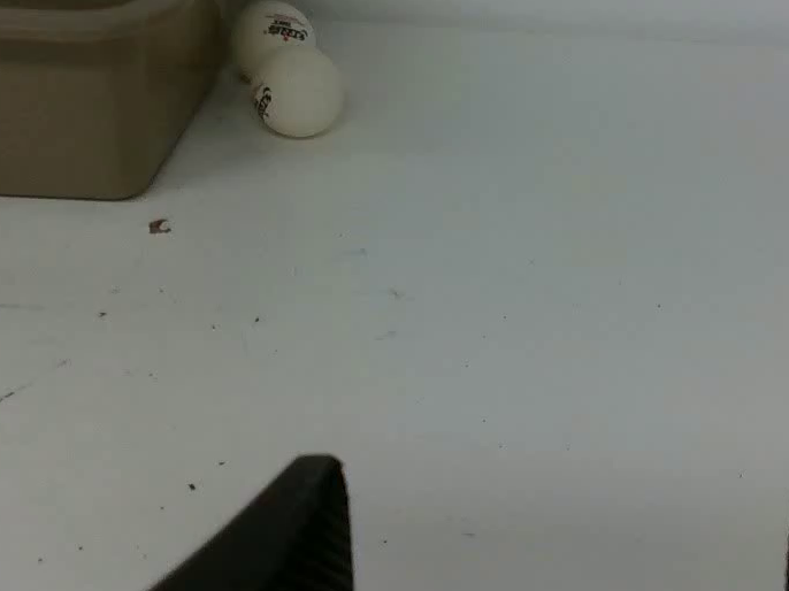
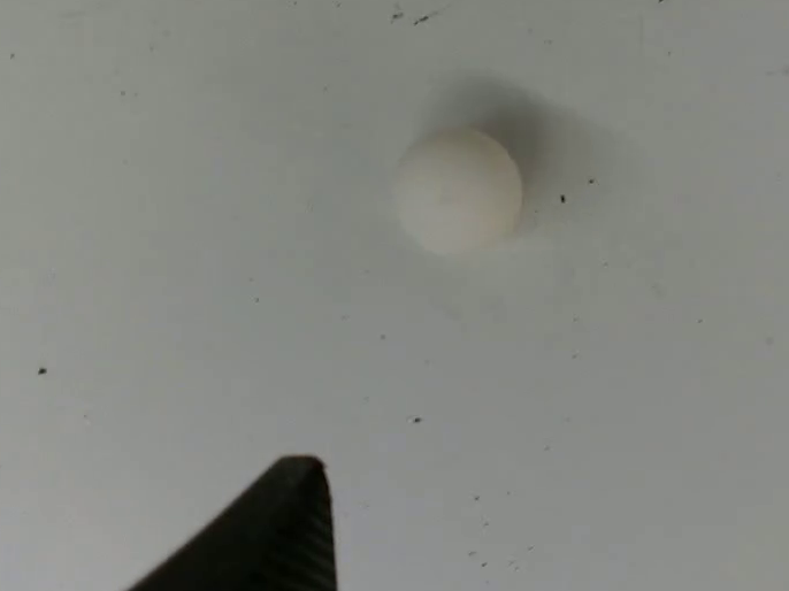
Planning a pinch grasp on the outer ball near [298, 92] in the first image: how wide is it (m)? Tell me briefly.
0.039 meters, roughly.

